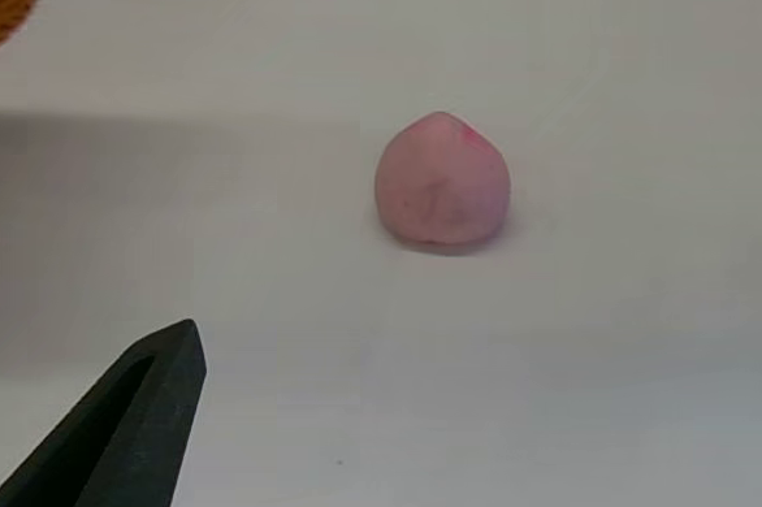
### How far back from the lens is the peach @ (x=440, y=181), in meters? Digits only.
0.371

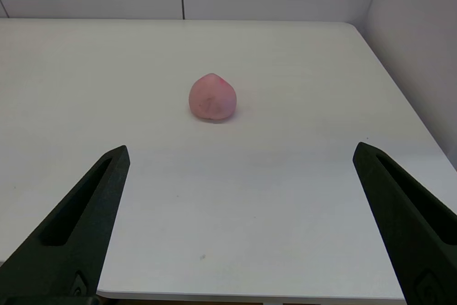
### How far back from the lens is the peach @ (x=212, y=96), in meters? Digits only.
0.371

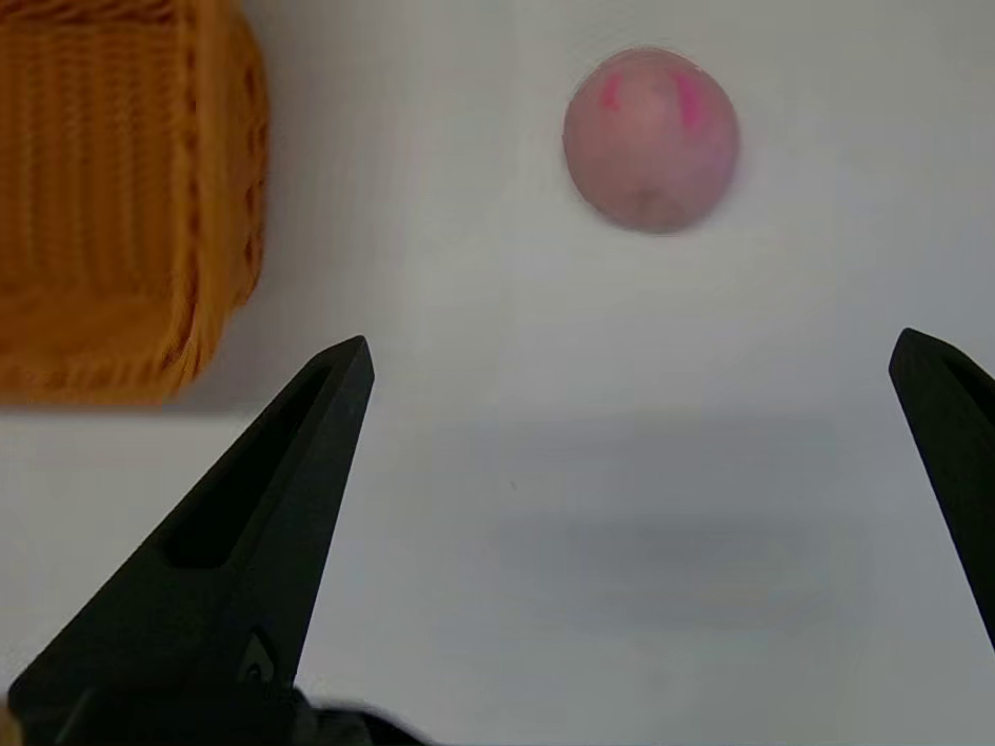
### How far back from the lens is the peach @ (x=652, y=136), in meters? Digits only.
0.246

